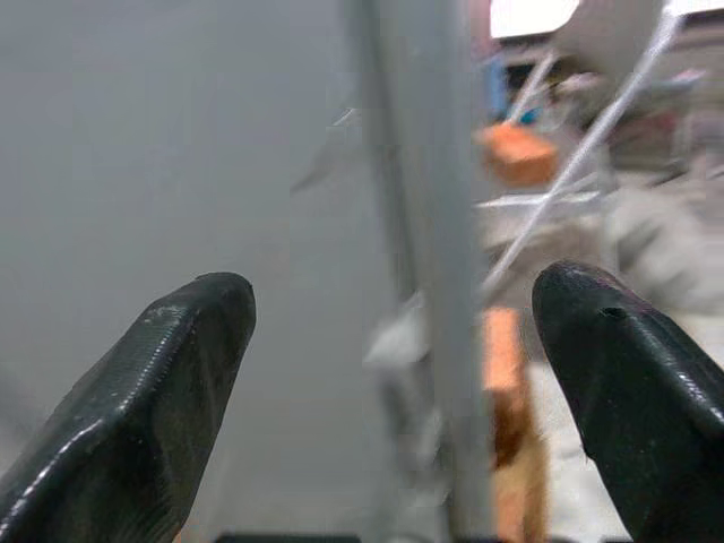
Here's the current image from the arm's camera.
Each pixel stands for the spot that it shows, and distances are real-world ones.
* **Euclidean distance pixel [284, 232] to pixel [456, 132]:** 10.6 centimetres
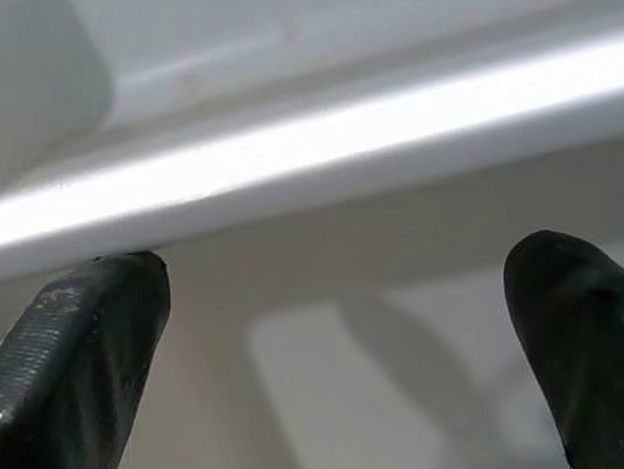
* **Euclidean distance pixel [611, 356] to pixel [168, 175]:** 6.8 centimetres
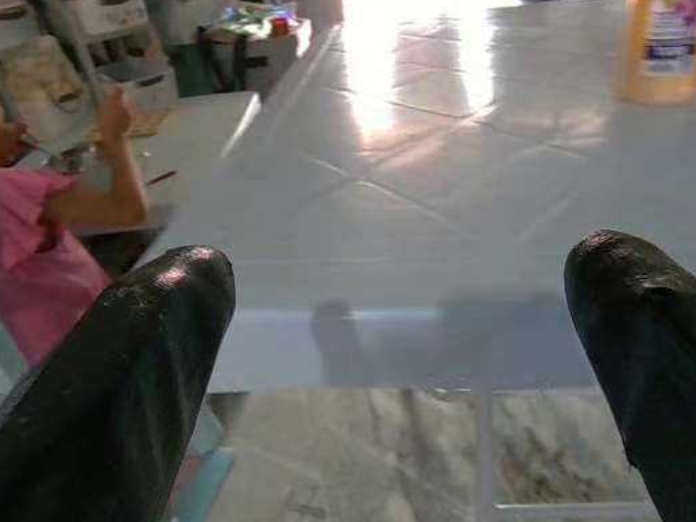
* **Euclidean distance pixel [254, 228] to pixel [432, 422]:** 96.1 centimetres
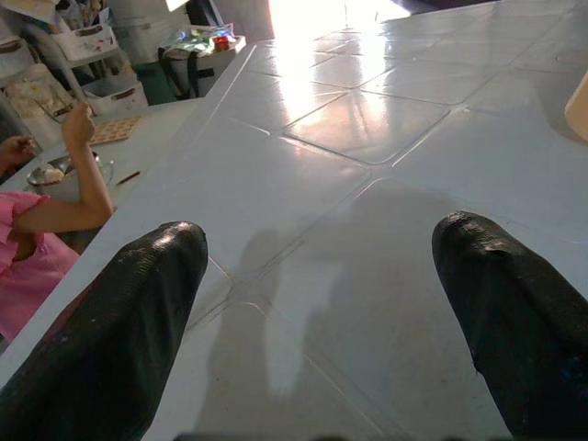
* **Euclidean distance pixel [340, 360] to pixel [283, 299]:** 4.2 centimetres
